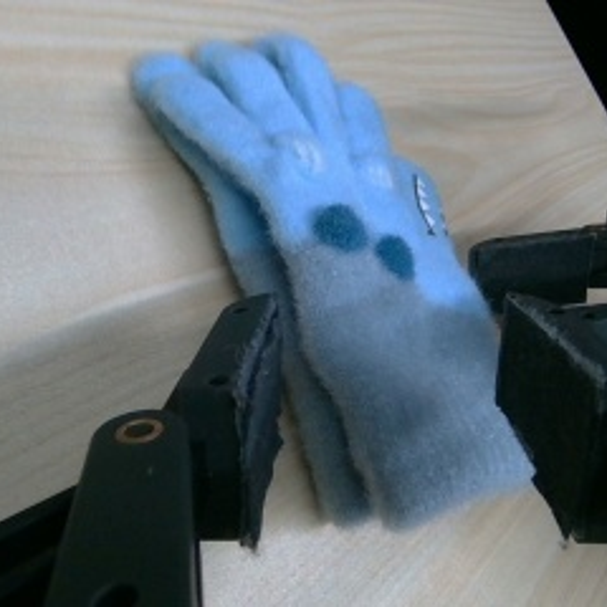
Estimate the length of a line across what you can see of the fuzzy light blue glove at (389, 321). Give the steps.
True size ≈ 12.8 cm
Edges: (231, 47), (489, 494)
Size in the image = sqrt((489 - 231)^2 + (494 - 47)^2) = 516 px
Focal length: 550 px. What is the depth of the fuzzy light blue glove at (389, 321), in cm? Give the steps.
Depth = focal length * true size / size in the image = 550 * 12.8 / 516 = 13.6 cm
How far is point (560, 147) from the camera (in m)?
0.305
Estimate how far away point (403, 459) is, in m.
0.116
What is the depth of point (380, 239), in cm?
13.3
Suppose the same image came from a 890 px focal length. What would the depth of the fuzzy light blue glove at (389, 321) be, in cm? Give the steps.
Depth = focal length * true size / size in the image = 890 * 12.8 / 516 = 22.1 cm
